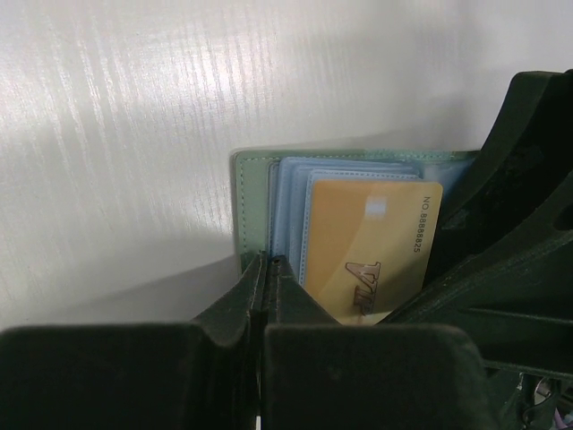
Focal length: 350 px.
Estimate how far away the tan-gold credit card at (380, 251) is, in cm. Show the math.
Actual span ≈ 5.4 cm
Edges: (307, 244), (428, 257)
Apparent span = sqrt((428 - 307)^2 + (257 - 244)^2) = 122 px
Distance from the camera = focal length * actual span / apparent span = 350 * 5.4 / 122 = 15.5 cm
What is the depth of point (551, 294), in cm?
12.3
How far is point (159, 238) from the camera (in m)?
0.130
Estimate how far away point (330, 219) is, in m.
0.145
